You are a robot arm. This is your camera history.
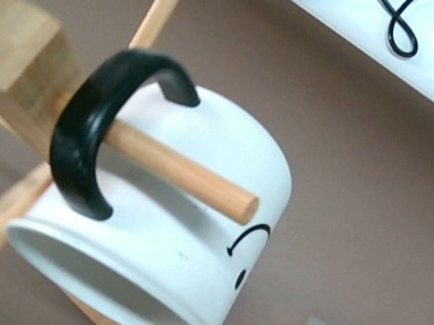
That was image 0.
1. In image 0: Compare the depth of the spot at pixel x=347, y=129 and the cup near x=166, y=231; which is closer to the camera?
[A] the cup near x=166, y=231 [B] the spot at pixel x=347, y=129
A
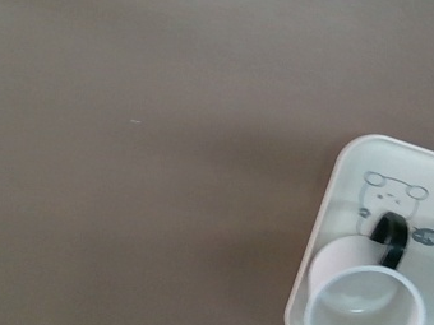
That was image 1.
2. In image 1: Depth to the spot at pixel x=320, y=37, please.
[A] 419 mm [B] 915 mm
A
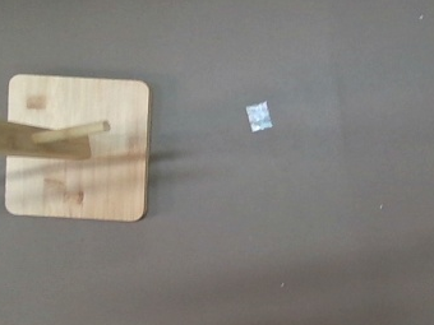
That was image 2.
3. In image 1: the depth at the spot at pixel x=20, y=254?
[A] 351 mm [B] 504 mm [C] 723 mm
B
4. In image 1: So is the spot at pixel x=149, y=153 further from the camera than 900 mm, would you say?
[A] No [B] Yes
A
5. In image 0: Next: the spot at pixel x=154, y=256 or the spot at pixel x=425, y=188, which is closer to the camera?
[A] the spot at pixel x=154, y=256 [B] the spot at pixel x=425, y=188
A
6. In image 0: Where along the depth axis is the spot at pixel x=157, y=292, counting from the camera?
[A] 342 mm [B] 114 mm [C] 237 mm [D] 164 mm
D
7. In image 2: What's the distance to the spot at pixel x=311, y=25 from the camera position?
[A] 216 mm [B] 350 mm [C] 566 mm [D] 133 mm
C
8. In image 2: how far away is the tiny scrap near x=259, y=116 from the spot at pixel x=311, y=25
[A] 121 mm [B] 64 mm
A
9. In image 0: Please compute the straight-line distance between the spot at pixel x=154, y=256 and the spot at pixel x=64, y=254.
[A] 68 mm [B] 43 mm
A
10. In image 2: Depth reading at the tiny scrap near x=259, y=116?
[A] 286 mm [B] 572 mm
B
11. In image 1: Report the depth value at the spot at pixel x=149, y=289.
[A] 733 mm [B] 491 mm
B
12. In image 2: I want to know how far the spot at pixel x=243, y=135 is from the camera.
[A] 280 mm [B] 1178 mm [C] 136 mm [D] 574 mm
D
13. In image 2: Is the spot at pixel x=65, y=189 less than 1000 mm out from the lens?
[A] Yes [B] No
A
